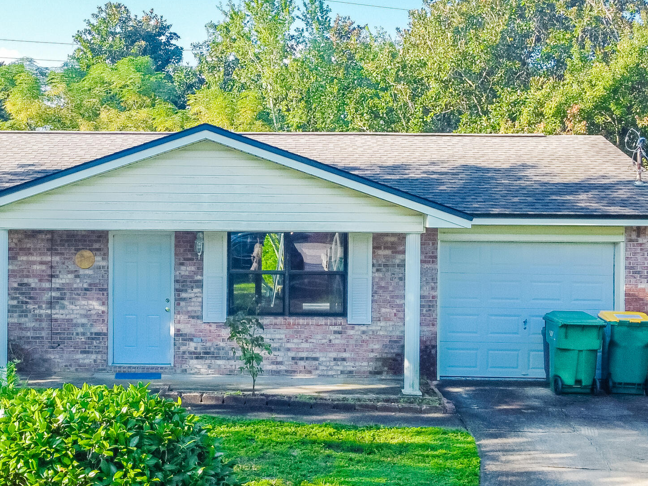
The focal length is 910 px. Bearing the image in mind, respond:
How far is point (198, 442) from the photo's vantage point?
15.9 ft

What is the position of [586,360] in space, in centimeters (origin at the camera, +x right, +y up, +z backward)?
(347, -156, -1273)

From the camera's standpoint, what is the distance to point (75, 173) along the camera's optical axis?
11542 millimetres

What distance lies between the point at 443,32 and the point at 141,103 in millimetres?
12595

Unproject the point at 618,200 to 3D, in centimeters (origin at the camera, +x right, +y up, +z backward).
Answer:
(426, 62, -1392)

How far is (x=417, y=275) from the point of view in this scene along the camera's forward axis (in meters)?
12.4

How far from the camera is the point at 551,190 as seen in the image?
14500 millimetres

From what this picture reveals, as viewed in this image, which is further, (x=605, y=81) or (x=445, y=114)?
(x=445, y=114)

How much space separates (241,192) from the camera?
12.0 meters

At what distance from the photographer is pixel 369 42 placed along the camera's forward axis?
44.8 metres

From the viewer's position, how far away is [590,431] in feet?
35.5

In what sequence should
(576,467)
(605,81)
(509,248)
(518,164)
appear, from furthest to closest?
(605,81), (518,164), (509,248), (576,467)

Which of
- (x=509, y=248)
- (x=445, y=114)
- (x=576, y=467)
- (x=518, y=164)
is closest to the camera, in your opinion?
(x=576, y=467)

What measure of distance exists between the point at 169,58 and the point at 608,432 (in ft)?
167

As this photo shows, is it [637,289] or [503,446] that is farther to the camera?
[637,289]

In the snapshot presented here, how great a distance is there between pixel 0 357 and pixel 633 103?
25640mm

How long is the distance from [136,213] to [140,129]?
885 inches

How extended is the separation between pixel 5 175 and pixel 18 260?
209cm

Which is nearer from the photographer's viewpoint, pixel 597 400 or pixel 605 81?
pixel 597 400

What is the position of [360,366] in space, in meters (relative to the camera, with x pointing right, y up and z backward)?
(0.50, -1.77, -13.30)

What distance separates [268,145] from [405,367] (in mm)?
3427

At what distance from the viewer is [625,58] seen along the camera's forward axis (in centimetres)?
3136

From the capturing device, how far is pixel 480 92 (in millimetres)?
37703
